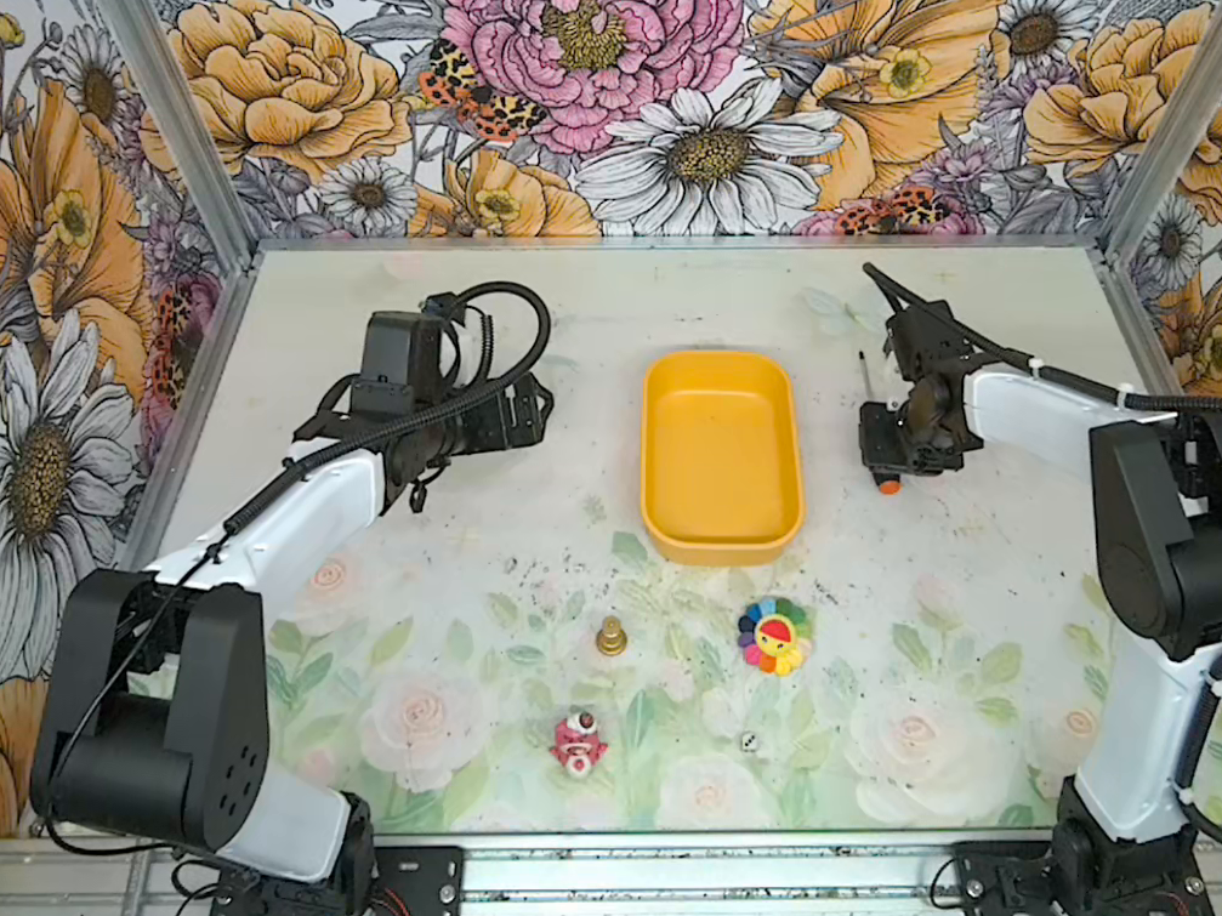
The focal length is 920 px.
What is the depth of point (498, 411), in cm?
81.4
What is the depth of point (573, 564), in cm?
94.4
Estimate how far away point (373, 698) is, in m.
0.861
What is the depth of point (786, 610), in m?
0.896
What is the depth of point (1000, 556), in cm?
96.8
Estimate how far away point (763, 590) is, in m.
0.930
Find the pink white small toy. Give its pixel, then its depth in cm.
(577, 745), 78.8 cm
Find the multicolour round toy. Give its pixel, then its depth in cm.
(774, 637), 88.5 cm
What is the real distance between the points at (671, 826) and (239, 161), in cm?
92.2
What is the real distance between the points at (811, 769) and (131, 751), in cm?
58.0
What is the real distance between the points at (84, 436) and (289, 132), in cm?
42.7
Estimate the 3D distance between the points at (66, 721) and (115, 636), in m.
0.046
